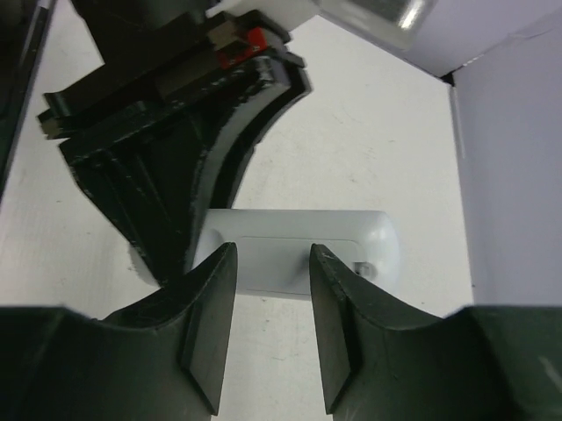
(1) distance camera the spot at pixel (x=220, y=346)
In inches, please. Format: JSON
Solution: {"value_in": 4.3}
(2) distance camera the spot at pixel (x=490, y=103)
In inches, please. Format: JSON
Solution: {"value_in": 27.6}
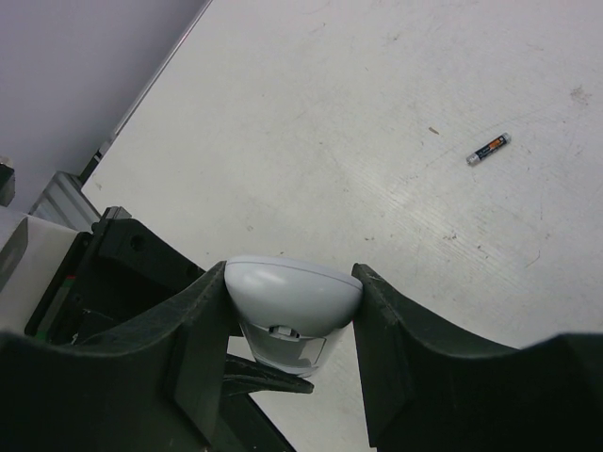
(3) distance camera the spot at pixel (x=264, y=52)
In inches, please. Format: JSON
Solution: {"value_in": 19.2}
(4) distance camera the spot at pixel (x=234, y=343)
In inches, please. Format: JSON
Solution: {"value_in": 16.9}
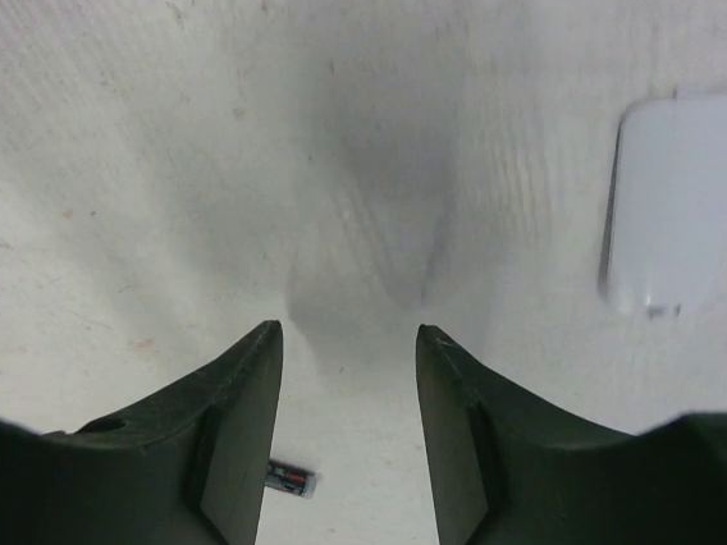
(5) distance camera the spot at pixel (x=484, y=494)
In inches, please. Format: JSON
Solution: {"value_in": 2.9}
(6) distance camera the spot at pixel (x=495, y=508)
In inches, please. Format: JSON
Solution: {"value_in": 2.7}
